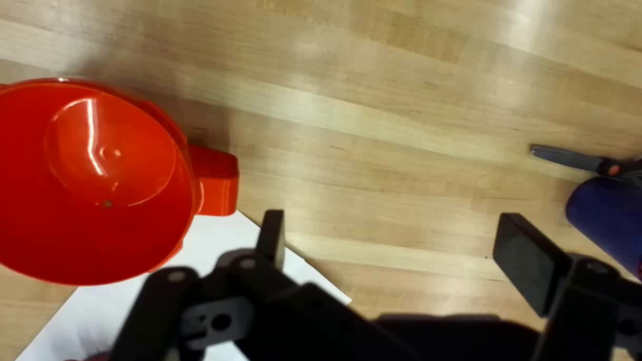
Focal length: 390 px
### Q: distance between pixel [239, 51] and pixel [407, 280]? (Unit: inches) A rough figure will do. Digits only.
11

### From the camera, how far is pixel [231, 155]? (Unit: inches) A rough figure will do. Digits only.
12

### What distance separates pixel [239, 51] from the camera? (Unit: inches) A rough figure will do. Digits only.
12

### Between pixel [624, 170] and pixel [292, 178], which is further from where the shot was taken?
pixel [624, 170]

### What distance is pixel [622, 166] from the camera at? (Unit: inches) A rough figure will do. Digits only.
16

